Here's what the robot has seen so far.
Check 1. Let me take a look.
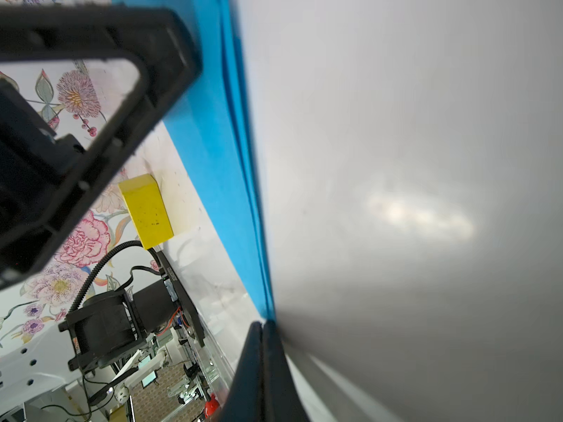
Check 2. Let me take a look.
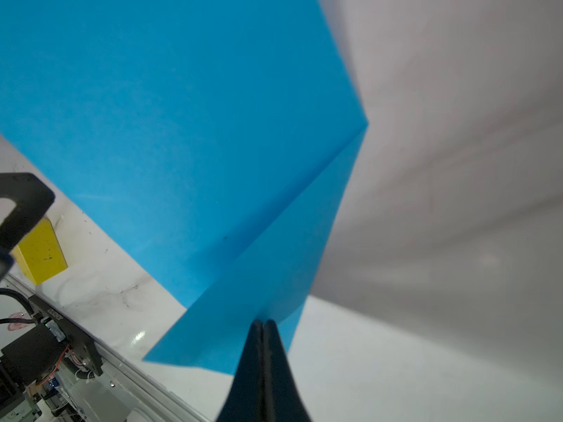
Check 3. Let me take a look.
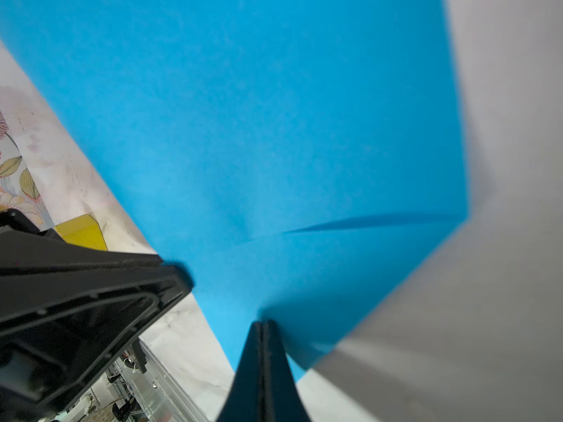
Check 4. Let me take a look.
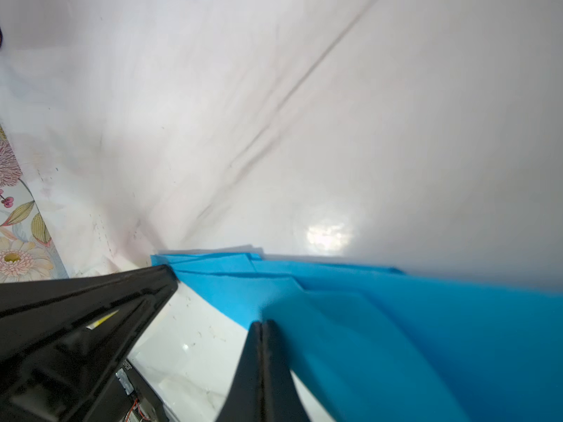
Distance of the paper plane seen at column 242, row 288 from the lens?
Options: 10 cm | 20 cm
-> 10 cm
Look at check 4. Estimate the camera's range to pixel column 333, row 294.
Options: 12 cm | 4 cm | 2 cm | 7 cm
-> 7 cm
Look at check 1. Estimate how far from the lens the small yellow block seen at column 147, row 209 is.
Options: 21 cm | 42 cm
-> 21 cm
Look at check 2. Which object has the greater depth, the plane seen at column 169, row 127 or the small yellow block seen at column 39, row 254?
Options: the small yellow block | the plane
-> the small yellow block
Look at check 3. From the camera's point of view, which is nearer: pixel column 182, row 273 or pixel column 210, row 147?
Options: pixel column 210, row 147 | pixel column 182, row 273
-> pixel column 210, row 147
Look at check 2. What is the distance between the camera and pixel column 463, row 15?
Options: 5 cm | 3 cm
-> 5 cm
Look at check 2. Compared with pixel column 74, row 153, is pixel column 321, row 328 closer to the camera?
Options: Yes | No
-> No
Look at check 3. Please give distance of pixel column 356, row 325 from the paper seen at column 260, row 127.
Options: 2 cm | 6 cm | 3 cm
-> 6 cm
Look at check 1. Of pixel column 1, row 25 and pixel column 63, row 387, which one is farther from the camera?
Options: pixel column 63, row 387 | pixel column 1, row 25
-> pixel column 63, row 387
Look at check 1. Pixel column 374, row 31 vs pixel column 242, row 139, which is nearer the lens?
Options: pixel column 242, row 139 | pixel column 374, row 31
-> pixel column 374, row 31
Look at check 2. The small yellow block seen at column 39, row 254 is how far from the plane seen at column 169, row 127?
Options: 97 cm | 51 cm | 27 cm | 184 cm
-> 27 cm
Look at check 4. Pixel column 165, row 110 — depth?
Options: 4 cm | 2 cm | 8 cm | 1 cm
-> 8 cm
